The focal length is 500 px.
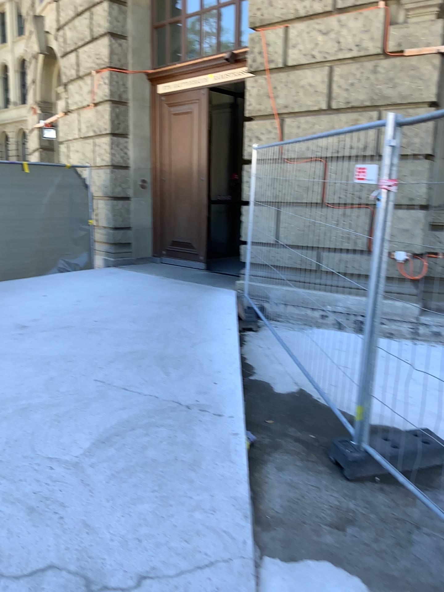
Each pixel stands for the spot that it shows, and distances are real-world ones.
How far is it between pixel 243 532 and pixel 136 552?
0.48 m

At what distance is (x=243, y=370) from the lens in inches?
179

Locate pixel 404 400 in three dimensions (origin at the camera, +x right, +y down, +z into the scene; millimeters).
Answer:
(1379, 803, 3756)

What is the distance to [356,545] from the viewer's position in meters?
2.27

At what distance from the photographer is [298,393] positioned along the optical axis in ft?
13.2

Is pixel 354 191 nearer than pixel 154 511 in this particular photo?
No

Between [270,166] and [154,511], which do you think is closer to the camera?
[154,511]

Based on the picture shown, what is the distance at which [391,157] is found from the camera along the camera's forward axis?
2.59 meters

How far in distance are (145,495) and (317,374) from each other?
7.54 ft

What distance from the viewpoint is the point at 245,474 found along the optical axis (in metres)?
2.69

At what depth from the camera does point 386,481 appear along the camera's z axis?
2803 millimetres

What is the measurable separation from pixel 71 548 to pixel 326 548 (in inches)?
44.2

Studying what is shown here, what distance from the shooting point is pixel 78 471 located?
8.58ft

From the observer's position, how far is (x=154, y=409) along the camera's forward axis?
3.34 meters

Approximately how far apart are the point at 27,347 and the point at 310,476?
2806mm

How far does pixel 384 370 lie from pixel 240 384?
1286 mm

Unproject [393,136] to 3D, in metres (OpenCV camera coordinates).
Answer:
(0.88, -0.82, 2.57)

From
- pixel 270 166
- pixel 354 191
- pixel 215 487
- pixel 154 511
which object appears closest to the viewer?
pixel 154 511

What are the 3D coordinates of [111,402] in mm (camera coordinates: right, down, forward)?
(-772, 745, 3412)

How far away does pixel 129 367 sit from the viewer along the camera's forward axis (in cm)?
402

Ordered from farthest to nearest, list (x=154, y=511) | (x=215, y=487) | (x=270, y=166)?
1. (x=270, y=166)
2. (x=215, y=487)
3. (x=154, y=511)

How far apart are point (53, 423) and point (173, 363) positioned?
1.25 metres

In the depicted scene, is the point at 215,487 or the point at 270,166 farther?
the point at 270,166
